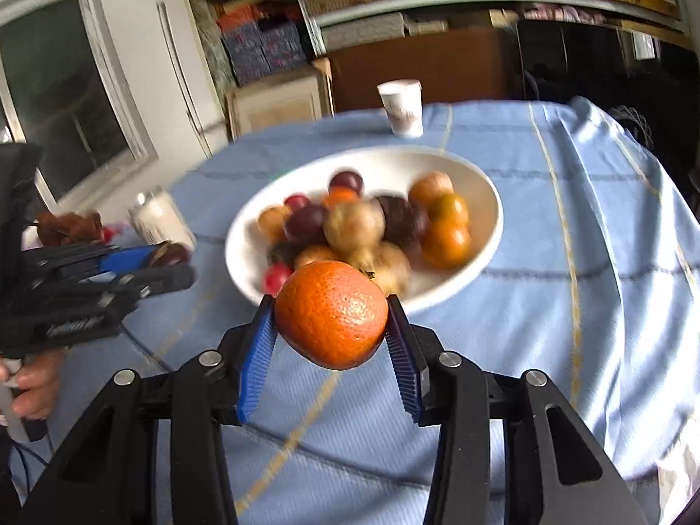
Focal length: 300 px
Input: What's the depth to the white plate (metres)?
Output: It's about 0.355 m away.
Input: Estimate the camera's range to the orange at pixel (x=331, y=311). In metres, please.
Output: It's about 0.102 m away.
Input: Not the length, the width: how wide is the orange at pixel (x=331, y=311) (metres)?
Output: That'd be about 0.042 m.
